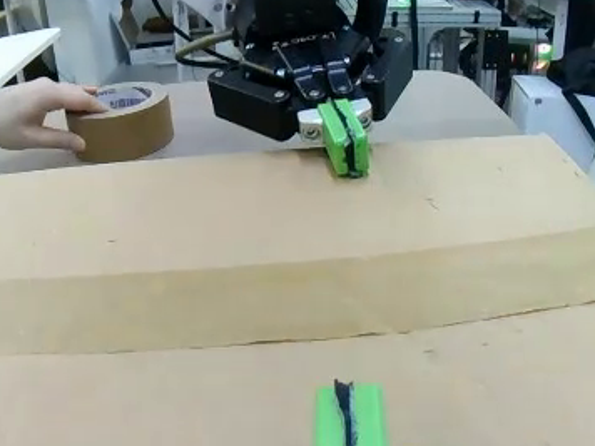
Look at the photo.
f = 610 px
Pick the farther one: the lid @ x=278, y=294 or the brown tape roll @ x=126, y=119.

the brown tape roll

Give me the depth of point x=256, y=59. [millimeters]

approx. 357 millimeters

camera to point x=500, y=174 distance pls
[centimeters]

approx. 29.6 centimeters

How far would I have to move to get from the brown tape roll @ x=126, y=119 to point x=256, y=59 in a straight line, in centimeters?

approx. 26.6 centimeters

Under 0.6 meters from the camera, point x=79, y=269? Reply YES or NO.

YES

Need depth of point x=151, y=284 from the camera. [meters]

approx. 0.219 meters

